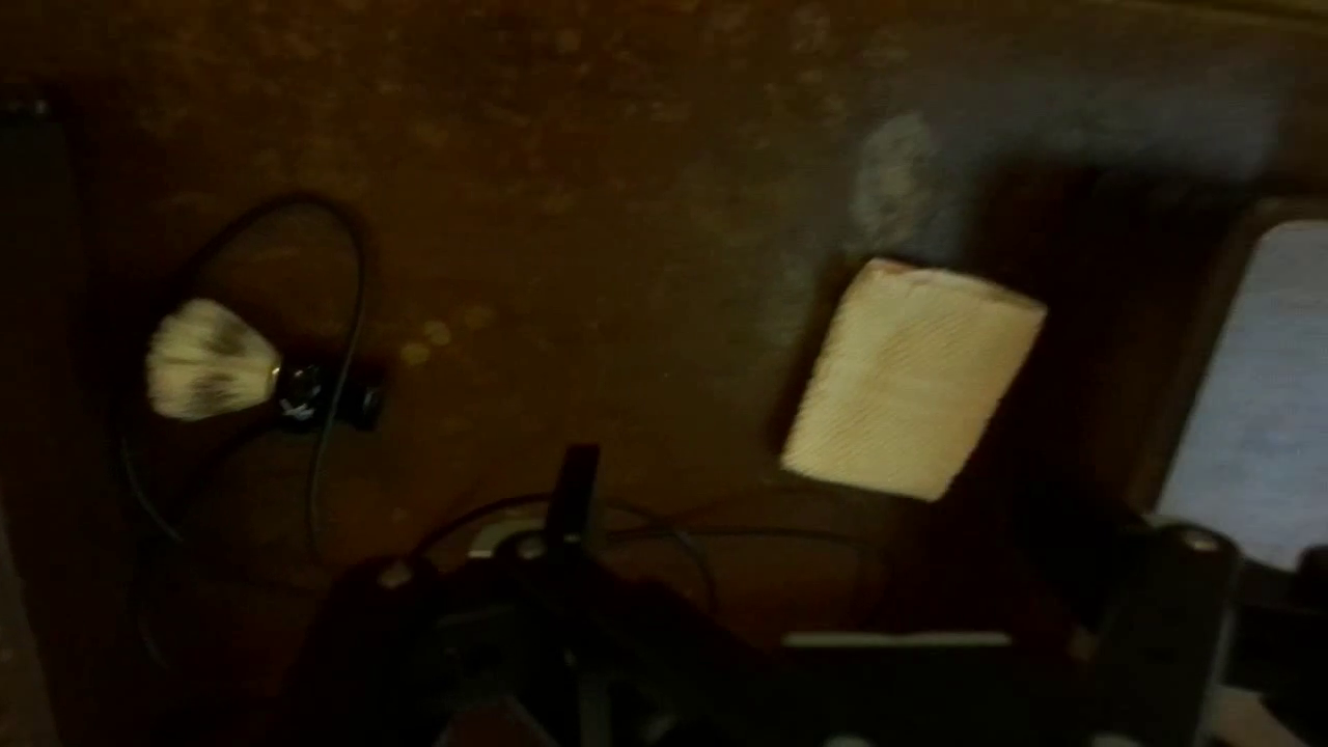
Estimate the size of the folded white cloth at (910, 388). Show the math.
Real size ≈ 14.5 cm
Edge pixels: (871, 491), (956, 272)
Apparent size = √((956 - 871)² + (491 - 272)²) = 235 px
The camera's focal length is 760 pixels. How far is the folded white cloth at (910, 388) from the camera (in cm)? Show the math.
Depth = focal length · real size / apparent size = 760 · 14.5 / 235 = 46.9 cm
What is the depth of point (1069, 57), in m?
0.42
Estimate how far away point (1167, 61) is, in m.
0.43
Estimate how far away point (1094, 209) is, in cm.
43.8
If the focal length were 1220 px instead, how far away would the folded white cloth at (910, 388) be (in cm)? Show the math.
Depth = focal length · real size / apparent size = 1220 · 14.5 / 235 = 75.3 cm
